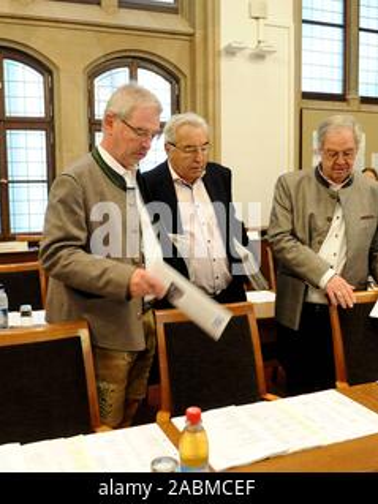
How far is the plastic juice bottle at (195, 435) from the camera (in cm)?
110.2
